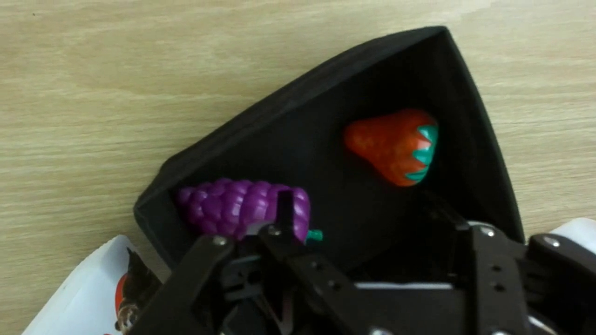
<question>Does the red strawberry near (x=386, y=144) have a width larger than 4 in? True or false?</question>
<answer>False</answer>
<question>If the box near (x=302, y=93) is your reference, is the red strawberry near (x=386, y=144) up or down in this image?</question>
<answer>Down</answer>
